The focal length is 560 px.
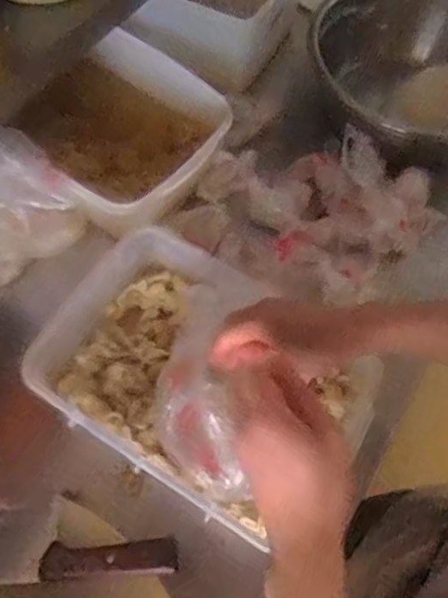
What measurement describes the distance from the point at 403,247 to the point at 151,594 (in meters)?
0.478

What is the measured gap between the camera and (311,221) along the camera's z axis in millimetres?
701

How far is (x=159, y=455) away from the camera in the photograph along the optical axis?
1.837 ft

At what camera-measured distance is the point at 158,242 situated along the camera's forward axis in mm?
628

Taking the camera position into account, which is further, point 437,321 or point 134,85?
point 134,85

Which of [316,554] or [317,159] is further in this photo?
[317,159]

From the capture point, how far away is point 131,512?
25.56 inches

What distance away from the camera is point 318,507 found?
1.242 feet

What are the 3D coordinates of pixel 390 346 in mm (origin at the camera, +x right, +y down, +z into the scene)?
(138, 39, 473)

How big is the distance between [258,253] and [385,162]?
20.6 cm

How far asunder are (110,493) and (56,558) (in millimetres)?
126

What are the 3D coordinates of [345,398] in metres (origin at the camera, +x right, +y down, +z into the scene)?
(0.127, 0.103, 0.604)

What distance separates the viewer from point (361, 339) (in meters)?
0.472

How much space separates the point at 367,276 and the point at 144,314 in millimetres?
271

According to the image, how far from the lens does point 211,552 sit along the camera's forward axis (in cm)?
65.0

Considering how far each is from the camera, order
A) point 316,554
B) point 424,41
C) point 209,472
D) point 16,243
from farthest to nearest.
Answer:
1. point 424,41
2. point 16,243
3. point 209,472
4. point 316,554

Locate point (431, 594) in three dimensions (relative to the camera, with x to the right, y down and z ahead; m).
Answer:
(0.130, 0.183, 0.374)

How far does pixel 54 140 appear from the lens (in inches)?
28.00

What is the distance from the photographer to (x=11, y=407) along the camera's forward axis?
663 mm

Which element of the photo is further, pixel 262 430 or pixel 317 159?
pixel 317 159

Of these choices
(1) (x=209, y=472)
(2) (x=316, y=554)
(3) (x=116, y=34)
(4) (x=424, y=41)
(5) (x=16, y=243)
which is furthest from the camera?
(4) (x=424, y=41)

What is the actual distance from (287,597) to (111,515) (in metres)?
0.319

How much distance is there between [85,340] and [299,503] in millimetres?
339
